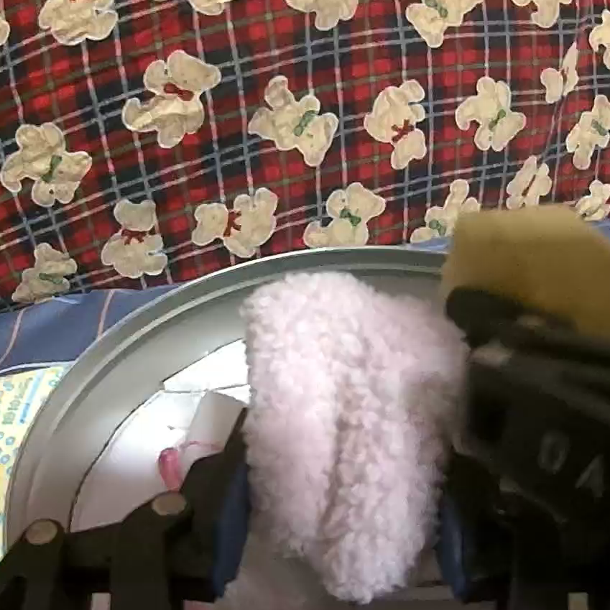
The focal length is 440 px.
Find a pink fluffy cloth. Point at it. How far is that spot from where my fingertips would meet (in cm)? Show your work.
Where the fingertips would meet: pixel (337, 425), depth ~ 13.1 cm
Pink fluffy cloth: pixel (356, 371), depth ~ 10.2 cm
Ahead = object depth - fingertip depth = 10.2 - 13.1 = -2.9 cm
Right of the fingertips ~ 0.5 cm
Down from the fingertips ~ -2.0 cm
Distance = sqrt(ahead**2 + right**2 + down**2) = sqrt((-2.9)**2 + 0.5**2 + (-2.0)**2) = 3.6 cm
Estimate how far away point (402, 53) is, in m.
0.320
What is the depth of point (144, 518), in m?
0.070
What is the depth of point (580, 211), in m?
0.458
